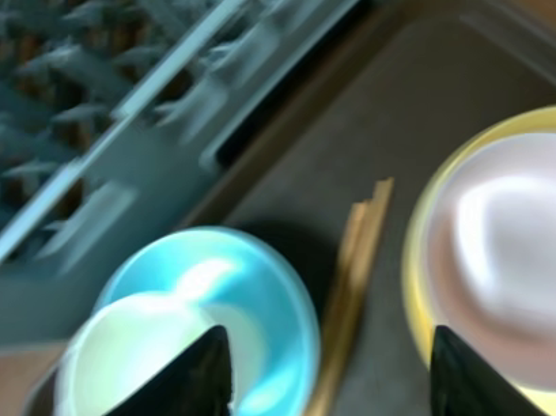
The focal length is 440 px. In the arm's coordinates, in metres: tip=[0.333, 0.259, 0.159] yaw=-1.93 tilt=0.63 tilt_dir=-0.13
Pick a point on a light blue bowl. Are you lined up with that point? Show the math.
Light blue bowl: at (237, 273)
Going straight down, the gripper lands at: (373, 314)
Gap right in the picture: about -0.081 m
Gap up in the picture: about 0.023 m
Picture right, in the arm's axes = (cos(yaw), sin(yaw)) = (cos(-1.93), sin(-1.93)) = (-0.352, -0.936)
Picture up, in the arm's axes = (-sin(yaw), cos(yaw)) = (0.936, -0.352)
Move = gap right * picture right + gap up * picture up = -0.081 * (-0.352, -0.936) + 0.023 * (0.936, -0.352) = (0.050, 0.068) m
Goal = tip + move = (0.333, 0.259) + (0.050, 0.068) = (0.383, 0.327) m
Length of the move = sqrt(0.050^2 + 0.068^2) = 0.084 m
Lined up (within 0.02 m)? 0.084 >= 0.02, so no
